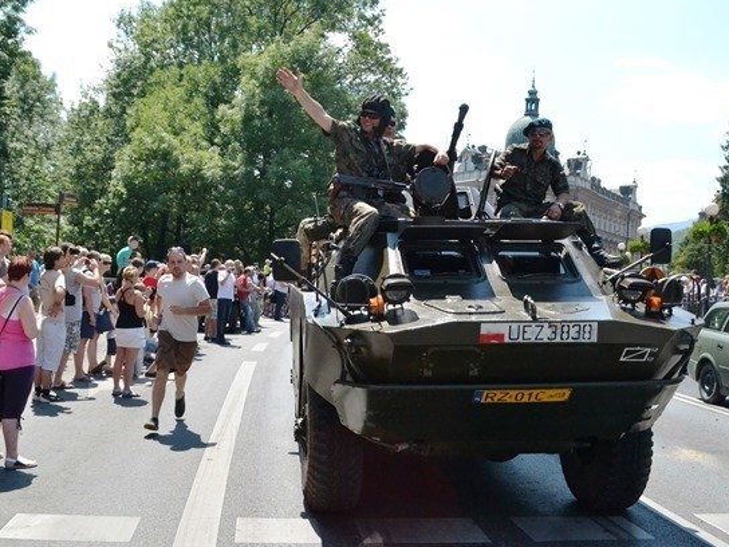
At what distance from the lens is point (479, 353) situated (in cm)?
530

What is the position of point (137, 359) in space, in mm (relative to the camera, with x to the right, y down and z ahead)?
(-3302, 1256, 13797)

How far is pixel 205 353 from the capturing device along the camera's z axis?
60.0ft

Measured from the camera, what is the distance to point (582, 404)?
18.1 ft

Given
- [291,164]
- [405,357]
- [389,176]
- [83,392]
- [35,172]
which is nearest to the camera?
[405,357]

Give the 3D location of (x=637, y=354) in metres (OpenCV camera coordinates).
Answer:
(1.57, 0.47, 5.56)

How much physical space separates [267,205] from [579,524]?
34162 mm

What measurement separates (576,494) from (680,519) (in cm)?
70

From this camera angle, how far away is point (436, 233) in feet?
21.9

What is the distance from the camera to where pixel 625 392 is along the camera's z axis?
18.2 feet

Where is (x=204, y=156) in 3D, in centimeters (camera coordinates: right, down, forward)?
(-680, -498, 4015)

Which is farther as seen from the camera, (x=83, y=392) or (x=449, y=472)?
(x=83, y=392)

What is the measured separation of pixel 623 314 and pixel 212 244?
36927mm

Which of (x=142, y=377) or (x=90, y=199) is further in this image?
(x=90, y=199)

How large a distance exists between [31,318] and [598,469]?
14.3 feet

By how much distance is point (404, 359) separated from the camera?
5224 mm

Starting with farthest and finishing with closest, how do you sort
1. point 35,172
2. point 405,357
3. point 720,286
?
1. point 35,172
2. point 720,286
3. point 405,357

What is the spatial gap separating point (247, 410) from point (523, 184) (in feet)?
15.5

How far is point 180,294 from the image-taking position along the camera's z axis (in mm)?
9572

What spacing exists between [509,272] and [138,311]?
652 cm

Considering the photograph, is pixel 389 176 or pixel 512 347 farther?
pixel 389 176

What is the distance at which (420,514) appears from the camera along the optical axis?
6626 mm

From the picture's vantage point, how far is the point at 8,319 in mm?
7395
